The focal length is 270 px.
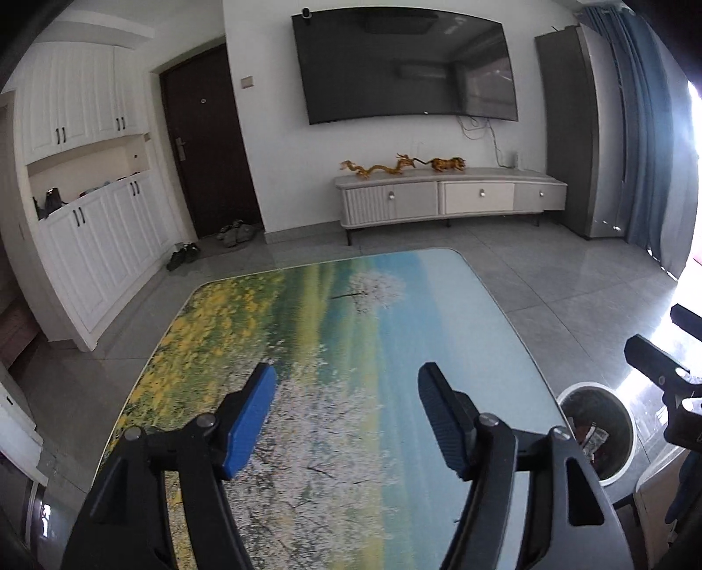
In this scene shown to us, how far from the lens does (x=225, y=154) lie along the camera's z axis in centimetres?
205.5

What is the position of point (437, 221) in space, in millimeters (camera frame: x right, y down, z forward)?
(662, -544, 1864)

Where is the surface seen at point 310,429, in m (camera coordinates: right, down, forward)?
(-0.037, 0.136, 0.246)

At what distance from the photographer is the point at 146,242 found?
1.821 meters

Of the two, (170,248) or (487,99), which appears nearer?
(487,99)

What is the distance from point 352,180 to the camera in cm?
152.1

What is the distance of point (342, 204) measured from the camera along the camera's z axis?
1557mm

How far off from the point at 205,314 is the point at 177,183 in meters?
2.460

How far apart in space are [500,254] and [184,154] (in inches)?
109.91

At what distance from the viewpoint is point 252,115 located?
1435mm

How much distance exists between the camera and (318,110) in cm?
138.4

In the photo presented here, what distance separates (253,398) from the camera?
8.5cm

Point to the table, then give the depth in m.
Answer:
(395, 307), 0.389 m

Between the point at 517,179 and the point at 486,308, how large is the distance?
1.672 m

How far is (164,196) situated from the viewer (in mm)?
2039

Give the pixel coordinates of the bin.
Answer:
(622, 421)

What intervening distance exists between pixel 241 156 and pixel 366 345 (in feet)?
7.839

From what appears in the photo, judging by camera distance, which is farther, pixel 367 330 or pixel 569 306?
pixel 569 306

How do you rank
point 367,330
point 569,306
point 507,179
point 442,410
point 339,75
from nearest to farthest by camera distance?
point 442,410 → point 367,330 → point 569,306 → point 339,75 → point 507,179
